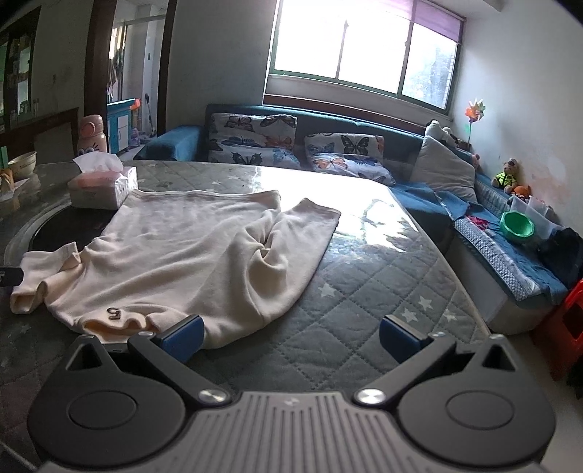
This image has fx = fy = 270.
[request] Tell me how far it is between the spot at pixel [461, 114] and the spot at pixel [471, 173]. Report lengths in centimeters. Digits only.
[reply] 95
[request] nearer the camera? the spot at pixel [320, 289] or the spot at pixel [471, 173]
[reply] spot at pixel [320, 289]
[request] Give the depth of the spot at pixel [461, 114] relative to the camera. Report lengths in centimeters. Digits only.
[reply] 224
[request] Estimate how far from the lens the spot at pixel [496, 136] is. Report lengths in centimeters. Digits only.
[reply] 177
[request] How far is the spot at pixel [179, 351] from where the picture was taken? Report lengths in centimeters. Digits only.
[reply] 10
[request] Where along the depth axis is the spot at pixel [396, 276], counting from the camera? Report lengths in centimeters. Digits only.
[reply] 35
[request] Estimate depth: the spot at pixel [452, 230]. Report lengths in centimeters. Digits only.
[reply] 151
